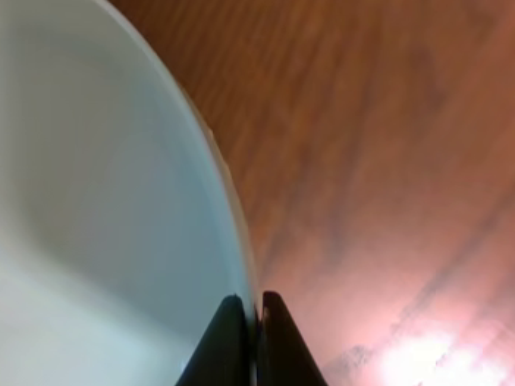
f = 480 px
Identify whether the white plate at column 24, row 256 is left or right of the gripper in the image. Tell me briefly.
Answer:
Left for the white plate.
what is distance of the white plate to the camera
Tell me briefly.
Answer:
Roughly 130 mm.
